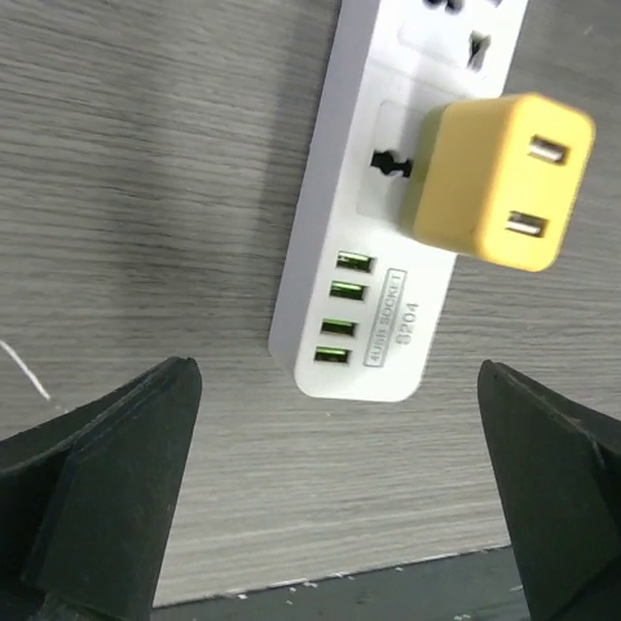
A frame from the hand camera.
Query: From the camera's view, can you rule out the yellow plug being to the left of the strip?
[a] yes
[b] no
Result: a
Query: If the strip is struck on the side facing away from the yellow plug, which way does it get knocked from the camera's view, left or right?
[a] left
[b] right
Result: b
